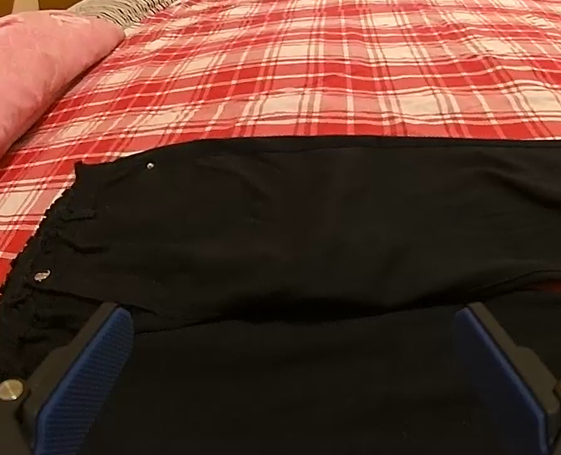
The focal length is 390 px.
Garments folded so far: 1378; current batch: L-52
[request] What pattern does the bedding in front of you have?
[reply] Red and white plaid
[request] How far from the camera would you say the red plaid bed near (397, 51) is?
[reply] approx. 50 cm
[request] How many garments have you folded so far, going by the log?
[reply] 1378 garments
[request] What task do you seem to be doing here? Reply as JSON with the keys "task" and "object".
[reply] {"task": "handling or folding a garment on a bed", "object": "black trousers or similar clothing"}
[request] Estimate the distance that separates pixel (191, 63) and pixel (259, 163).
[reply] approx. 34 cm
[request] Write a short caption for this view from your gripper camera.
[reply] Black garment laid out on a bed
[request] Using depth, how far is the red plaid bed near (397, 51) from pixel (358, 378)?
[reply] approx. 47 cm
